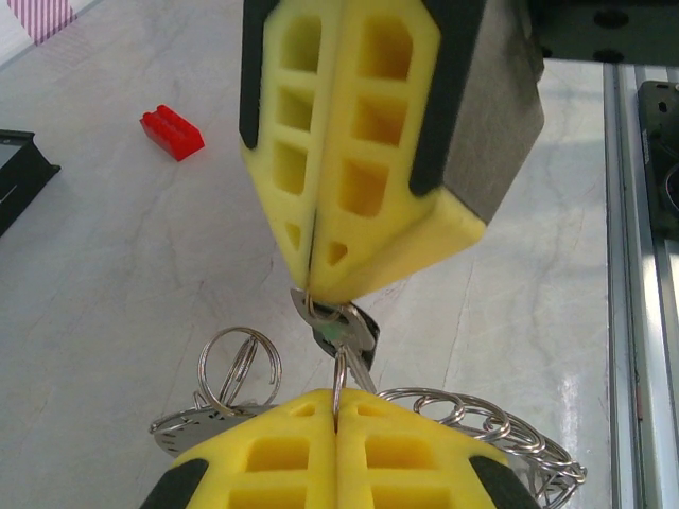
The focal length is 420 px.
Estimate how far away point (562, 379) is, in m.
0.252
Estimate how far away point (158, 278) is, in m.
0.318
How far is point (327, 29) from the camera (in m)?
0.074
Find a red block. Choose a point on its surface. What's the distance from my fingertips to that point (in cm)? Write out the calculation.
Where the fingertips would meet: pixel (337, 413), depth ≈ 9.3 cm
Red block: pixel (166, 127), depth ≈ 39.6 cm
Ahead = object depth - fingertip depth = 39.6 - 9.3 = 30.3 cm
Right of the fingertips ≈ -16.1 cm
Down from the fingertips ≈ -15.8 cm
Distance = √(ahead² + right² + down²) = √(30.3² + (-16.1)² + (-15.8)²) = 37.8 cm
